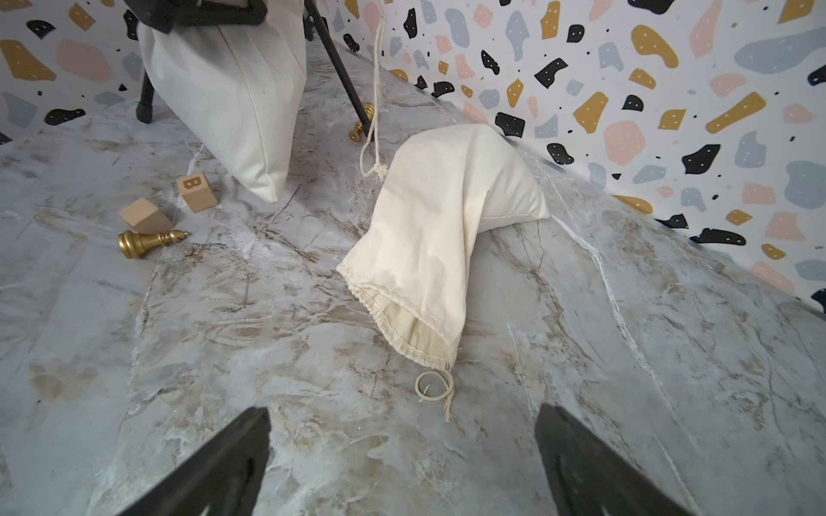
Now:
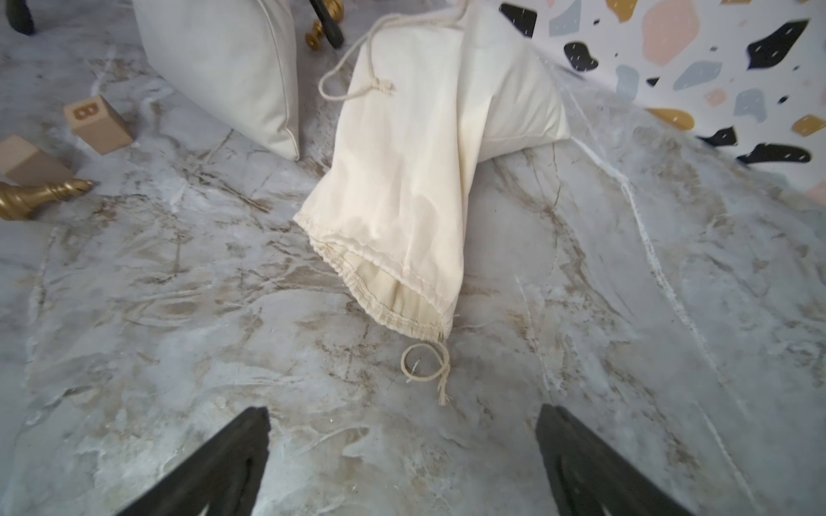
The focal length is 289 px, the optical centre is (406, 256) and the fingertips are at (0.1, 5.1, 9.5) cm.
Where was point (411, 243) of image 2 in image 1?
[427, 291]
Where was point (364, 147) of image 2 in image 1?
[395, 220]
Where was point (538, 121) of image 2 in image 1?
[523, 206]
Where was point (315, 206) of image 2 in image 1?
[354, 260]
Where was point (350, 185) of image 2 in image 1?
[383, 246]
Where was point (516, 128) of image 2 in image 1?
[506, 210]
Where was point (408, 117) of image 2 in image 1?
[427, 200]
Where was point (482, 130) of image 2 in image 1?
[481, 212]
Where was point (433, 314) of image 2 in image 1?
[441, 347]
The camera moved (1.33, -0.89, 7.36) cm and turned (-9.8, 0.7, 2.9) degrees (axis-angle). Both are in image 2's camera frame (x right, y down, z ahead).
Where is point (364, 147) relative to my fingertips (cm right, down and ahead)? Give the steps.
In image 1: (395, 220)
Lens distortion: small
Without the rotation = (395, 220) rotated by (9.8, -0.7, -2.9) degrees = (388, 169)
Shift in x = 388 - 364 = 24 px
Pixels from centre = 388 - 406 = -18 px
Depth = (focal length * move right - pixels from centre * move ahead) / shift = (289 * 1.33 - (-18) * 7.36) / 24 = (384.37 - (-132.48)) / 24 = 516.85 / 24 = 21.5 cm
Right of the camera ~ -3.1 cm
Down from the camera ~ -7.6 cm
From the fingertips = (right, down, depth) - fingertips = (-3.1, -7.6, 21.5) - (0.1, 5.1, 9.5) = (-3.2, -12.7, 12.0) cm
Is that point where the fingertips would close? no
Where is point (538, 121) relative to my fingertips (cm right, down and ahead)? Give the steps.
In image 1: (523, 206)
Lens distortion: small, but non-square pixels can throw off triangulation
Depth by eye ~ 26.8 cm
Right of the camera ~ 12.3 cm
Down from the camera ~ -11.6 cm
From the fingertips = (right, down, depth) - fingertips = (12.3, -11.6, 26.8) - (0.1, 5.1, 9.5) = (12.2, -16.7, 17.3) cm
Is that point where the fingertips would close? no
